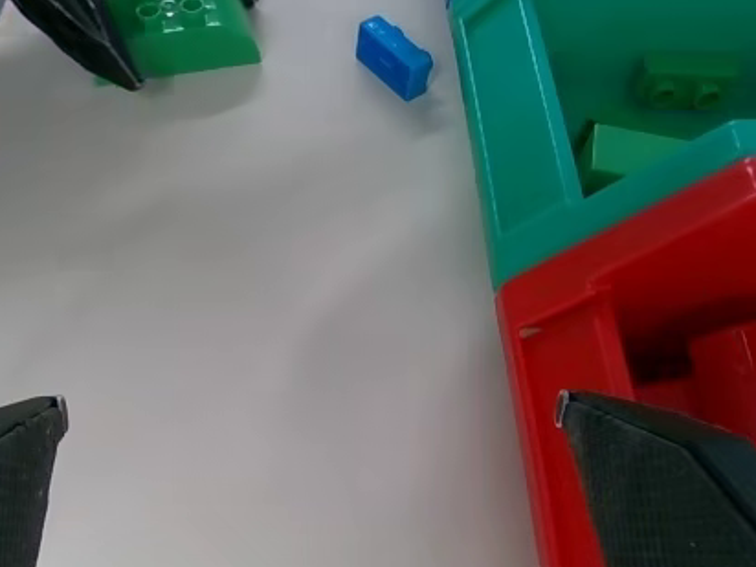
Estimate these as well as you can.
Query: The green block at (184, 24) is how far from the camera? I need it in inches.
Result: About 10.3 in
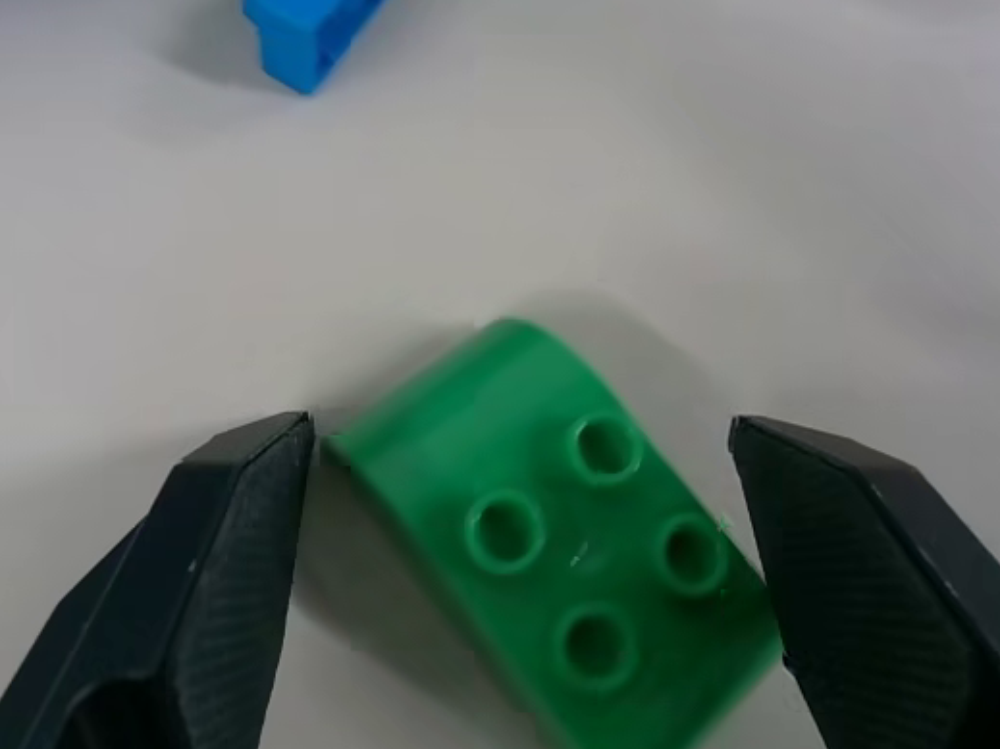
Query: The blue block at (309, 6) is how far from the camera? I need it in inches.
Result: About 4.5 in
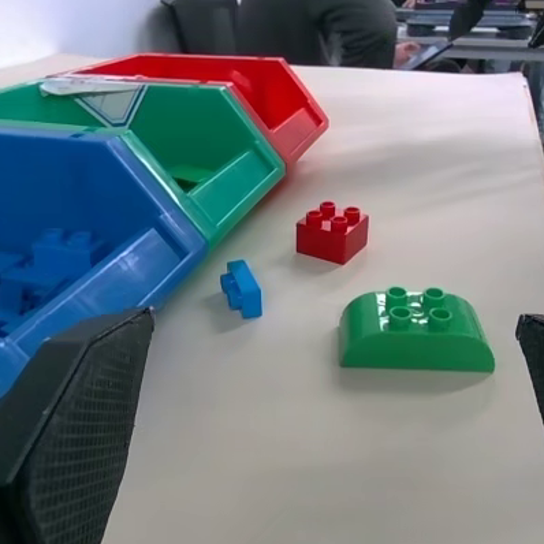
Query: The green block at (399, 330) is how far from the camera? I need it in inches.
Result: About 8.7 in
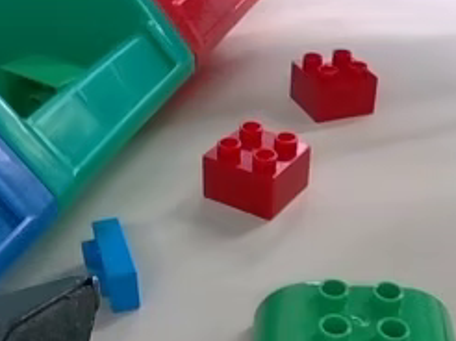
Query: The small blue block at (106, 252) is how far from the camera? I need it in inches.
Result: About 9.4 in
